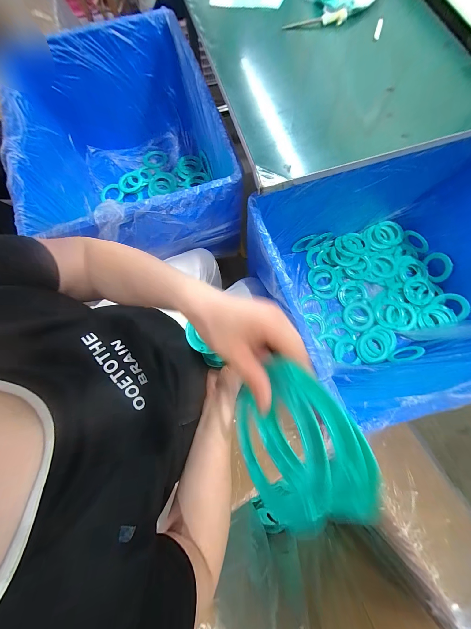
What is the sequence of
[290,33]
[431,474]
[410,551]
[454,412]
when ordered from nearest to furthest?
[410,551] → [431,474] → [290,33] → [454,412]

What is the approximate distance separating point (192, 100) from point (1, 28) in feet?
2.051

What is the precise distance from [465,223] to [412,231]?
14.7cm

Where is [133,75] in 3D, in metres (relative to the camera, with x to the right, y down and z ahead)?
(-0.353, -0.833, 0.713)

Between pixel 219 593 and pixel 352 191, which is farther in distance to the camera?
pixel 352 191

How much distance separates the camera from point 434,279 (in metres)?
0.789

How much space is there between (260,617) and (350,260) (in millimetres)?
969

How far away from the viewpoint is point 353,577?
0.558 meters

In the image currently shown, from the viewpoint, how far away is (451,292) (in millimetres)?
763

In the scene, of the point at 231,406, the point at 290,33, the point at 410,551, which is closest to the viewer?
the point at 231,406

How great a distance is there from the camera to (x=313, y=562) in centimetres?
63.4

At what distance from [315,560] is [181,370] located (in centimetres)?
71.6

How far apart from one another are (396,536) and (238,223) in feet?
2.654

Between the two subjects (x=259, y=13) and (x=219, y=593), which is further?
(x=259, y=13)

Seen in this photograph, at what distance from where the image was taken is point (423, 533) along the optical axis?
42.2 cm

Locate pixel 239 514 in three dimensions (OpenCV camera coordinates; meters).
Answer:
(0.012, 0.490, 0.570)

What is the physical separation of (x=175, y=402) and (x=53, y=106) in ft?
4.106

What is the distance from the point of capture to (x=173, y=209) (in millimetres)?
497

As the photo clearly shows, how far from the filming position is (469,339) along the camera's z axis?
0.634 meters

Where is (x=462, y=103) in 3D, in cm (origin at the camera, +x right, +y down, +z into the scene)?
(67.0, -62.6, 60.1)

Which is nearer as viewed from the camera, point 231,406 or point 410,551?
point 231,406

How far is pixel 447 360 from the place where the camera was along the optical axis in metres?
0.586

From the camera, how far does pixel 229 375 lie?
0.352 metres
